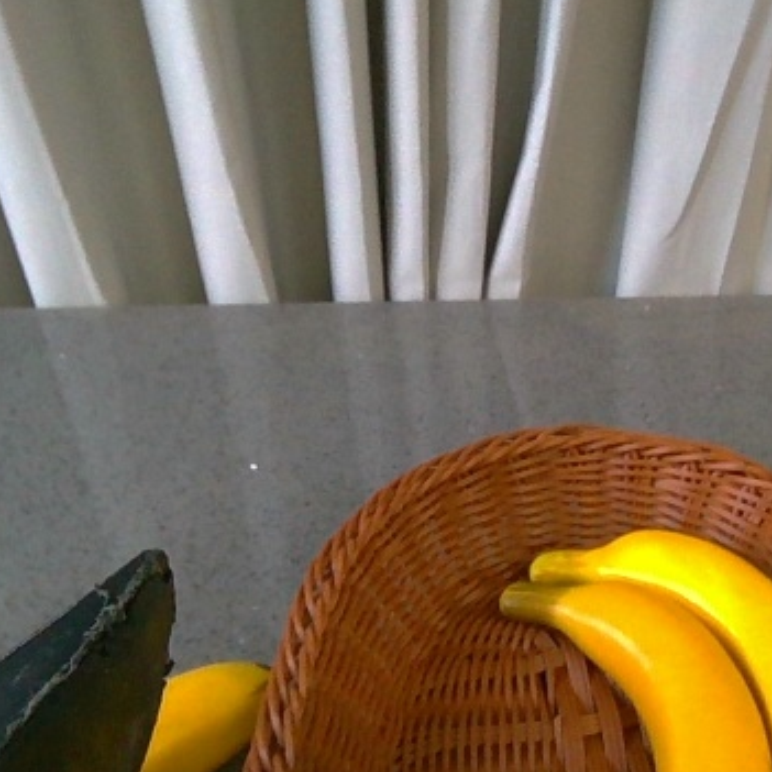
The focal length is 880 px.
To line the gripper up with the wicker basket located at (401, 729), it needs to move three centimetres left.
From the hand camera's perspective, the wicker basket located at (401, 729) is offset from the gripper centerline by twenty-two centimetres down.
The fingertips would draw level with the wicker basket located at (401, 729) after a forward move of fifteen centimetres.
